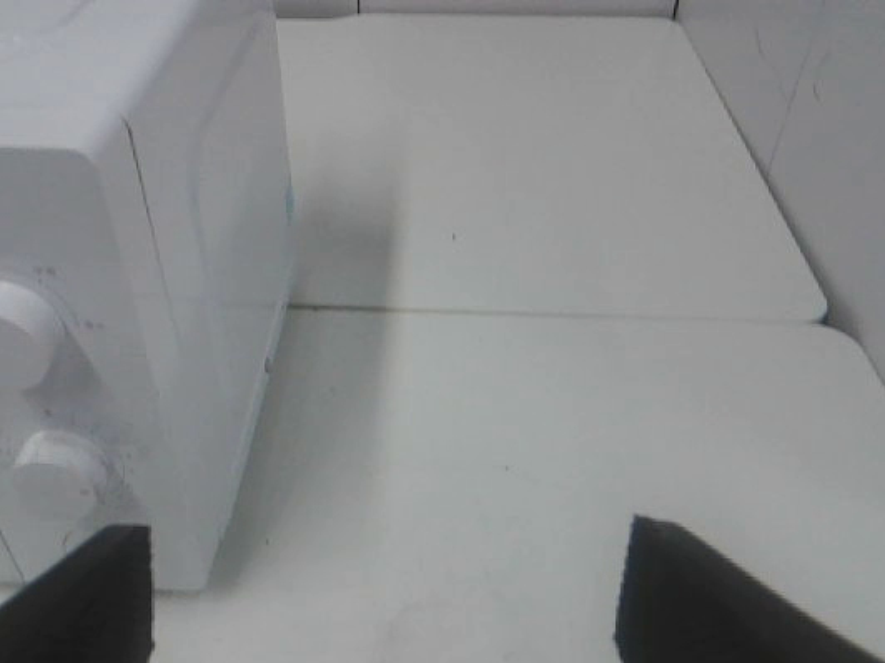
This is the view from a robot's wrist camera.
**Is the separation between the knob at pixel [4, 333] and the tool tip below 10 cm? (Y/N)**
N

